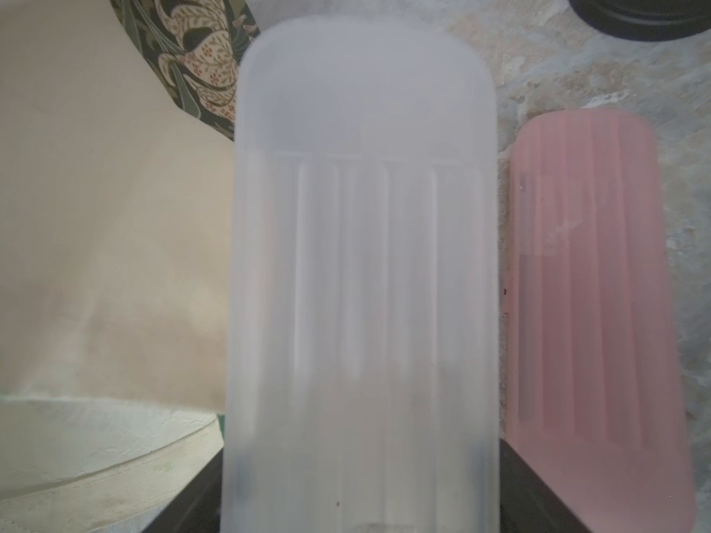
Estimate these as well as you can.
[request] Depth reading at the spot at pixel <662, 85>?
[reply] Along the camera's viewing axis, the spot at pixel <662, 85> is 8.0 in out.
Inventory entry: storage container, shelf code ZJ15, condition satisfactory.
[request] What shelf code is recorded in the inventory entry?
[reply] ZJ15
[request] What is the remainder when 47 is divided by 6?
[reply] The remainder is 5.
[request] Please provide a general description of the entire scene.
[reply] A translucent whitish case with lengthwise ridges fills the centre of the view, with a similar pink case to its right. To the left are a cream-coloured item and a piece with a dark botanical pattern, and part of a dark rounded object appears at the upper right. The items are seen against a mottled, marble-like surface.
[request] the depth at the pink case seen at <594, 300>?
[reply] Relative to the camera, the pink case seen at <594, 300> sits at a depth of 6.4 in.
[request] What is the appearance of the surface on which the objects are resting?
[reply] The surface has a mottled, marble-like pattern in grey and beige tones.
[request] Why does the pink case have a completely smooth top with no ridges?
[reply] The pink case is not completely smooth, as it has ridges running along its length.
